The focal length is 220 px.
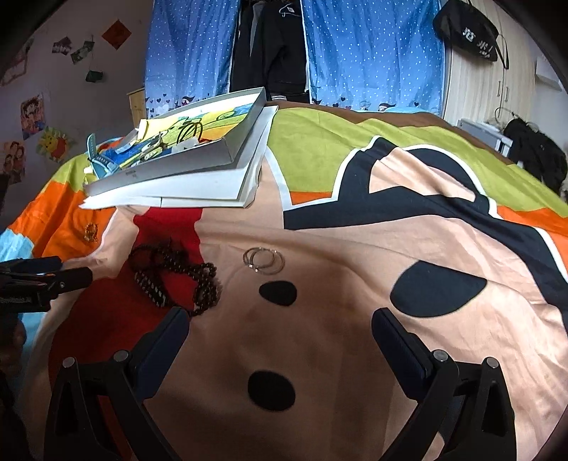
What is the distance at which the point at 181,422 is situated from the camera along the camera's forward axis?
0.09 metres

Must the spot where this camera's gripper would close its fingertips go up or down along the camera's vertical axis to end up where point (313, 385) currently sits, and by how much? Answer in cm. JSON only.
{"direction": "down", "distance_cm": 4.6}

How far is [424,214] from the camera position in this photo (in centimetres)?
21.8

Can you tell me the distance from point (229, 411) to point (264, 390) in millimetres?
24

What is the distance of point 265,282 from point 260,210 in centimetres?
10.8

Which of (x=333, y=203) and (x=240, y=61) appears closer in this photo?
(x=333, y=203)

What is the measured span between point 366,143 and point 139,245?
0.34 m

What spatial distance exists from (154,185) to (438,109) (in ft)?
3.66

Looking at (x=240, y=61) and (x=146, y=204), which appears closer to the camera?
(x=146, y=204)

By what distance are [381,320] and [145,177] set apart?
0.33m

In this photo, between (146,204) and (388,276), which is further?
(146,204)

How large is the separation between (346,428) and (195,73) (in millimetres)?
1348

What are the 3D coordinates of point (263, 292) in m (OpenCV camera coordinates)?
(-0.013, 0.034, 0.164)

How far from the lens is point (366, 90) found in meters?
0.74

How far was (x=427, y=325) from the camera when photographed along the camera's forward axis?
0.15 metres

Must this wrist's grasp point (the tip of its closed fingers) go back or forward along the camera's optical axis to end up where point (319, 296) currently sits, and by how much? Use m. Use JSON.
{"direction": "forward", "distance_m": 0.036}

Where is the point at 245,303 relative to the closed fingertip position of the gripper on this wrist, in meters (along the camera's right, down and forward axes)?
(-0.028, 0.006, 0.032)

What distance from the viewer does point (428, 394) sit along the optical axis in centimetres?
4.5

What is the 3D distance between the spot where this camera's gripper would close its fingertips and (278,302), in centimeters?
2.8

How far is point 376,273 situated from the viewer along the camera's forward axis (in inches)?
6.64

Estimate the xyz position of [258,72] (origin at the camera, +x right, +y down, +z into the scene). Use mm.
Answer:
(-107, -846, 806)

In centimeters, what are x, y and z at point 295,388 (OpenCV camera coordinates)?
(0.9, 8.2, 10.7)

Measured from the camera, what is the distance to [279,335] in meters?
0.14

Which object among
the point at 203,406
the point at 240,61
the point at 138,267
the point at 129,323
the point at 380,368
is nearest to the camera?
the point at 203,406

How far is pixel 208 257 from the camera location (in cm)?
21.4

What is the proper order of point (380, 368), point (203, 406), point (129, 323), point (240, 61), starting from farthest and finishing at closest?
point (240, 61) > point (129, 323) > point (380, 368) > point (203, 406)

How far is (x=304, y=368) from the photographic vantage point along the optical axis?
0.12 metres
